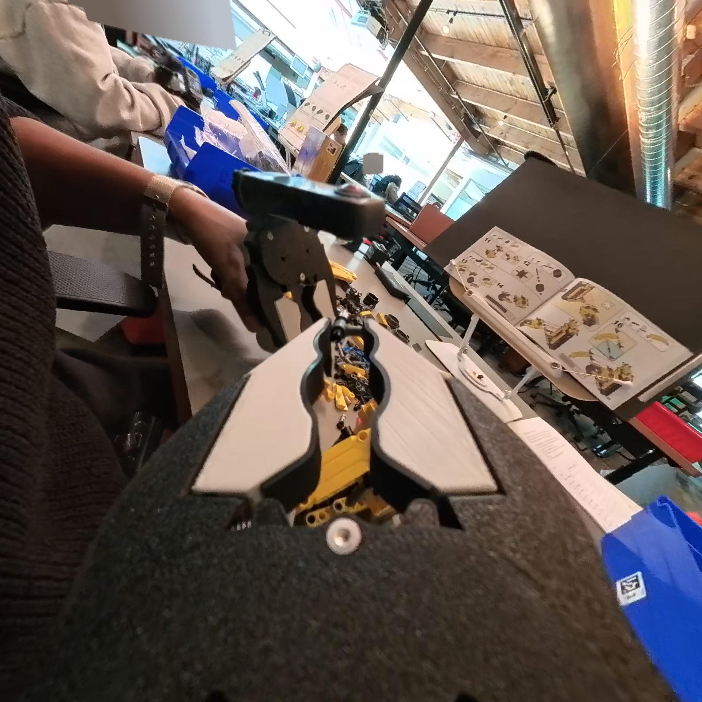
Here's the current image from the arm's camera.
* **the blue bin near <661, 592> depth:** 11.0 inches
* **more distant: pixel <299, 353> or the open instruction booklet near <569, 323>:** The open instruction booklet near <569, 323>
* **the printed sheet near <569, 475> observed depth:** 21.0 inches
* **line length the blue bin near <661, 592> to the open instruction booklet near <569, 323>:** 13.2 inches
